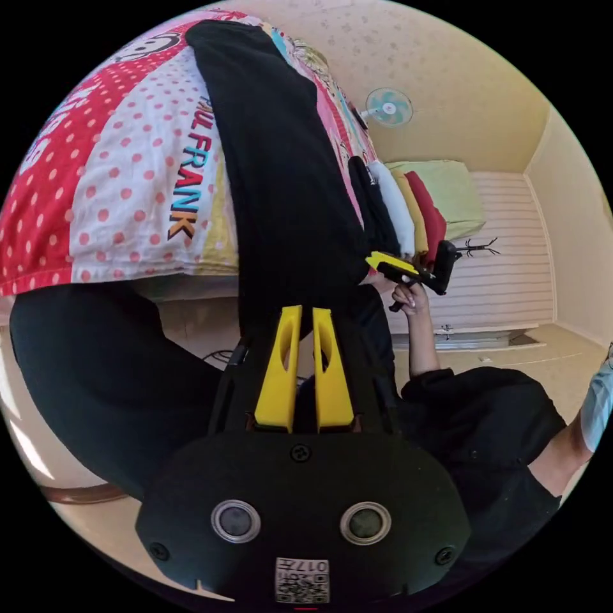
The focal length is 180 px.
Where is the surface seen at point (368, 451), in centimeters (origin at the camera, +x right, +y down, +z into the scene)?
(1.9, 4.4, 4.6)

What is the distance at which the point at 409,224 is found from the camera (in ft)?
1.497

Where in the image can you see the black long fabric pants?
(281, 172)

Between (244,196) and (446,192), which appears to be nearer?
(244,196)

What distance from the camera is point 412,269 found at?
0.323 metres

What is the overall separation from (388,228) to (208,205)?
0.500 meters

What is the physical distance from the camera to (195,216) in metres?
0.128

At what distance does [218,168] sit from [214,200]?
0.036 meters

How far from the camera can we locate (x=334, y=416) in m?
0.063

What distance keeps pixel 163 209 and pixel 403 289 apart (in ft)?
1.355

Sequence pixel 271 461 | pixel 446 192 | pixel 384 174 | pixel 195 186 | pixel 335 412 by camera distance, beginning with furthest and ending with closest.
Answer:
pixel 446 192 > pixel 384 174 > pixel 195 186 > pixel 335 412 > pixel 271 461

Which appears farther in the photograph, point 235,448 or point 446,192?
point 446,192

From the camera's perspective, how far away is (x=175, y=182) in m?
0.102

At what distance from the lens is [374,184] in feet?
1.548

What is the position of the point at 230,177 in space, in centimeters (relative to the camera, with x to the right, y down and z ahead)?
(-7.8, -13.5, 14.1)

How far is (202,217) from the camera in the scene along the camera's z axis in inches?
5.24

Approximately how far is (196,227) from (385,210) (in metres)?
0.536

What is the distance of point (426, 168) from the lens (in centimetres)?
148.1

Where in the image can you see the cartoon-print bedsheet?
(128,185)
